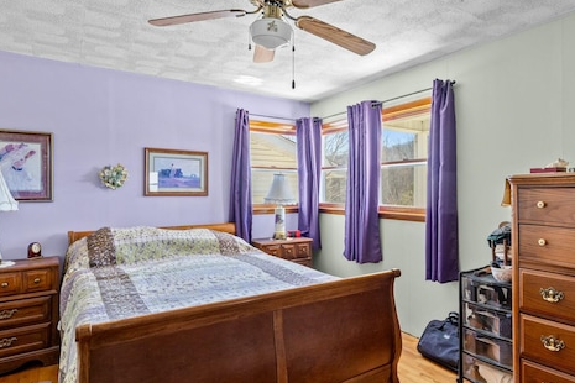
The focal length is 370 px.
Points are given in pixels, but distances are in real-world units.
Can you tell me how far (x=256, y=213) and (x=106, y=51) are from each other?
223 centimetres

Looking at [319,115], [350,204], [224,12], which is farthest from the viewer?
[319,115]

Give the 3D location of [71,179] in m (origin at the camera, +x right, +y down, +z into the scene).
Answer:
(-1.92, -0.11, 3.48)

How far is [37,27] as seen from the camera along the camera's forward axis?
8.84 feet

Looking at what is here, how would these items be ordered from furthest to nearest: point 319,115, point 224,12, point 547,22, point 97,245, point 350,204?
1. point 319,115
2. point 350,204
3. point 97,245
4. point 547,22
5. point 224,12

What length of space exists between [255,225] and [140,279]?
193 cm

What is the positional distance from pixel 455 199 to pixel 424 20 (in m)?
1.38

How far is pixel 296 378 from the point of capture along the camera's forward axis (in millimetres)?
1875

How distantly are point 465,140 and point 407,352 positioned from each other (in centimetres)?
180

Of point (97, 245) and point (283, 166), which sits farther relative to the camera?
point (283, 166)

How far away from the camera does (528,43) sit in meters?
2.46

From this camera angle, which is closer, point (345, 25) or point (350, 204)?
point (345, 25)

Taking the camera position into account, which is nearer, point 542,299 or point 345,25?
point 542,299

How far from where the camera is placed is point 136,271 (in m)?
2.90

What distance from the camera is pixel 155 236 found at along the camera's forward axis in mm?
3436

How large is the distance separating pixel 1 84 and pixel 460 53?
12.3ft

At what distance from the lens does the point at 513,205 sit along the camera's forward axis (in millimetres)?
2029

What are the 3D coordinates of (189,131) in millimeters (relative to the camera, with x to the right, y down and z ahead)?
(-1019, -634, 4014)

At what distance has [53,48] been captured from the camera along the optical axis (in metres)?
3.10

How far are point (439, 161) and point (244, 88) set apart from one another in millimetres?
2269

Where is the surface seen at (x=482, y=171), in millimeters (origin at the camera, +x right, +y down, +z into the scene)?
(1507, -157, 2770)

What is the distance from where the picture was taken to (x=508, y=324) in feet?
7.25

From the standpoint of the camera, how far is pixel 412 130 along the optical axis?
3.56 metres
